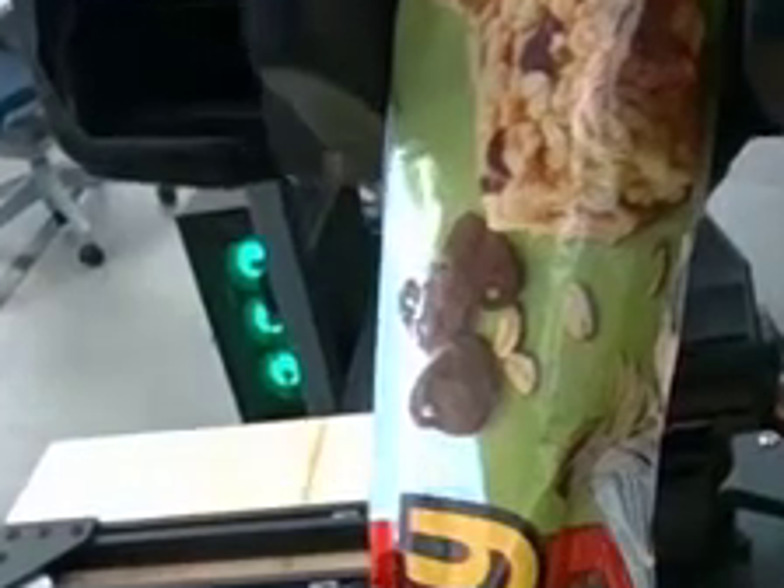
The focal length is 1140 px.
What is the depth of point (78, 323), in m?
2.918
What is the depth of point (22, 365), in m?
2.788
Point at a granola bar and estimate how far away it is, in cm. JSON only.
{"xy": [509, 442], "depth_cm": 8.6}
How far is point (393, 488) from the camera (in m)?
0.089
